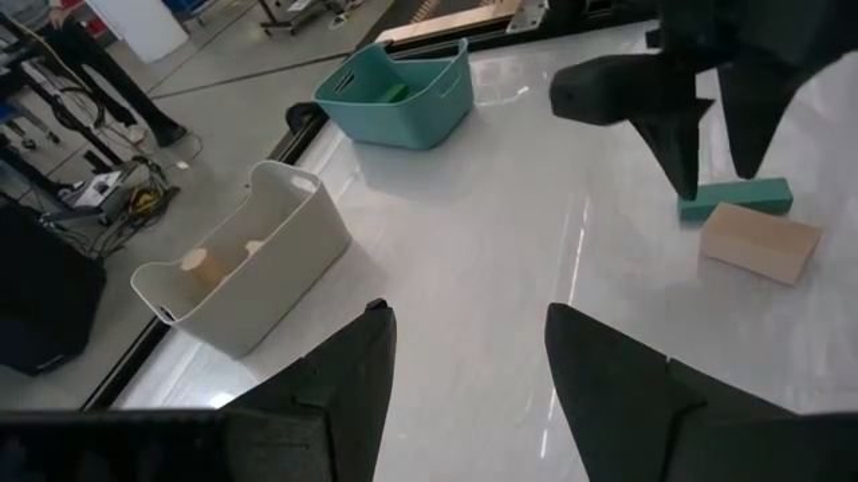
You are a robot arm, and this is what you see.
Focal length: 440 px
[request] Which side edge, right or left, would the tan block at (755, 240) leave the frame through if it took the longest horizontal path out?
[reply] left
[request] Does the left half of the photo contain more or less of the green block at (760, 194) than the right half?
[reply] less
